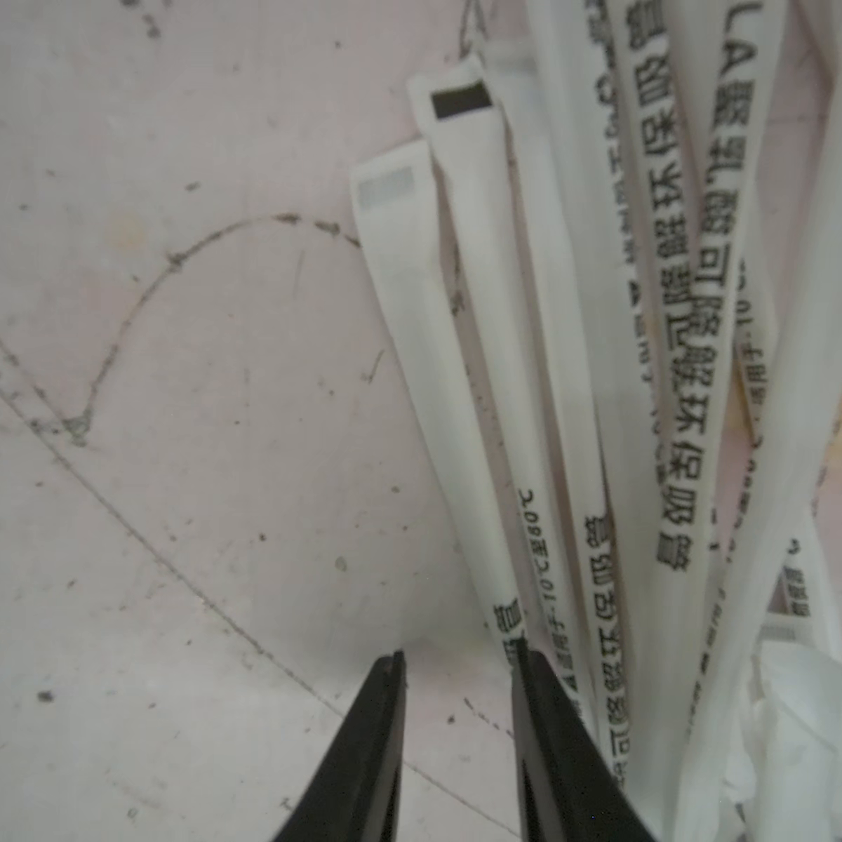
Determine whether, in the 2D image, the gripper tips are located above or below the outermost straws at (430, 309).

Below

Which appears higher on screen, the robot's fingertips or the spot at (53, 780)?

The robot's fingertips

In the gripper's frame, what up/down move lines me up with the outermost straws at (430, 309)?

Up by 2.6 in

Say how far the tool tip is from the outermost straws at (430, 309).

About 2.7 in

